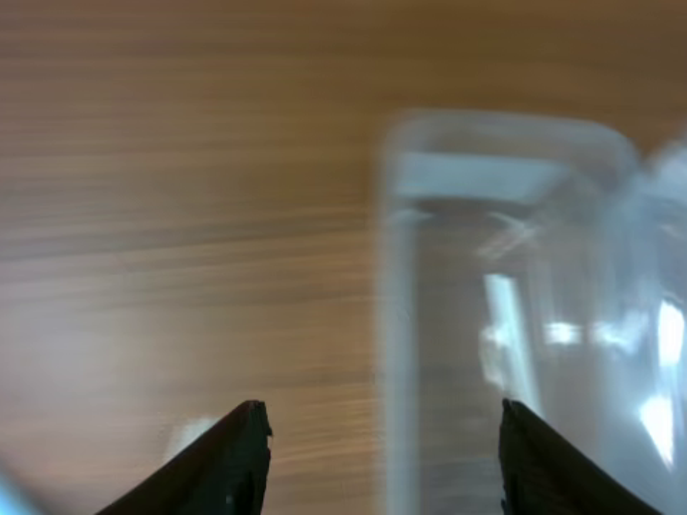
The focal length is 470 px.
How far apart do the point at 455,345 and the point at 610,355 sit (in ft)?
0.37

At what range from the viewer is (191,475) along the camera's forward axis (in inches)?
2.57

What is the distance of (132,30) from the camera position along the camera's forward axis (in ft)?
1.14

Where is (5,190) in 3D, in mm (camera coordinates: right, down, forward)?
(-213, -42, 313)

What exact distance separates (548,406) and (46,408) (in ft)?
1.01

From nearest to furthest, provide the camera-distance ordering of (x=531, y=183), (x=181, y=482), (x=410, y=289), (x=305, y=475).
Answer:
(x=181, y=482)
(x=305, y=475)
(x=410, y=289)
(x=531, y=183)

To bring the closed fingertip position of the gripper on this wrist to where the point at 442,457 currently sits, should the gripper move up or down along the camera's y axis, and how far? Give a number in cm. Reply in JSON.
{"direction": "down", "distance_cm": 9.1}

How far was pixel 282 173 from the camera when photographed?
32.6 centimetres

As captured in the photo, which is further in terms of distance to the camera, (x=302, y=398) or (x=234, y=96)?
(x=234, y=96)

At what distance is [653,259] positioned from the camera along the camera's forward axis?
325mm

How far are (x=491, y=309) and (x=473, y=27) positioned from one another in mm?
229

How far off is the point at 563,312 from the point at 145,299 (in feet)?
0.91

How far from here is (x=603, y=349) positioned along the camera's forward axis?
0.31 meters

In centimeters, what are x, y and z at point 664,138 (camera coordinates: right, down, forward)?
(26.2, -9.8, 35.2)

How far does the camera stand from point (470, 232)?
322mm

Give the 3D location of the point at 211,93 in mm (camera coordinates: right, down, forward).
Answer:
(-93, -116, 339)

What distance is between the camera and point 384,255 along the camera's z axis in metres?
0.32

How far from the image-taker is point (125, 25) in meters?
0.35

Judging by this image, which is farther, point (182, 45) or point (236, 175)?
point (182, 45)

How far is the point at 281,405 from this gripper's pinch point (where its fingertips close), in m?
0.21

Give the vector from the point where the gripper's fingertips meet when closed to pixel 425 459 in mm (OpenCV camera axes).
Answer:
(43, 92, 189)

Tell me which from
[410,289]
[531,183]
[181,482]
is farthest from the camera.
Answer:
[531,183]

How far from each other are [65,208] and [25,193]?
26 millimetres

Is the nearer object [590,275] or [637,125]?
[590,275]

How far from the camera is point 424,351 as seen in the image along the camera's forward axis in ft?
0.98

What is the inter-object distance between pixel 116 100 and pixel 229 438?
0.32 metres

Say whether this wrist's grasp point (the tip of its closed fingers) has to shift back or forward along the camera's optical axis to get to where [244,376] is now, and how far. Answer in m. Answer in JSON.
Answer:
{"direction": "forward", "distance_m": 0.197}
